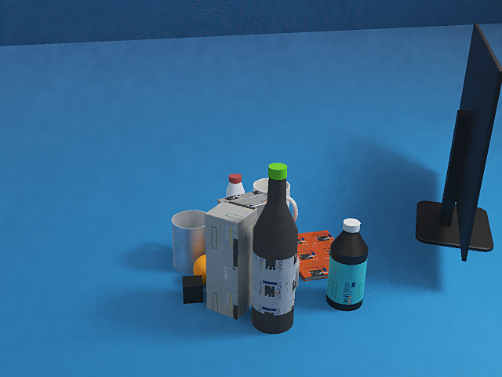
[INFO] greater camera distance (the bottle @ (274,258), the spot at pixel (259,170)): spot at pixel (259,170)
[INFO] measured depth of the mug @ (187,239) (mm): 1121
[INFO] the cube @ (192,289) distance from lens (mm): 1050
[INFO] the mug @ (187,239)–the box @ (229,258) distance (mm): 173
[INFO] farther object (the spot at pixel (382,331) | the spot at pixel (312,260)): spot at pixel (312,260)
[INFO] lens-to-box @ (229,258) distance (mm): 974
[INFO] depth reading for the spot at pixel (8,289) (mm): 1096
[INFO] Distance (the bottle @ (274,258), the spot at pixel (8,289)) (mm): 548
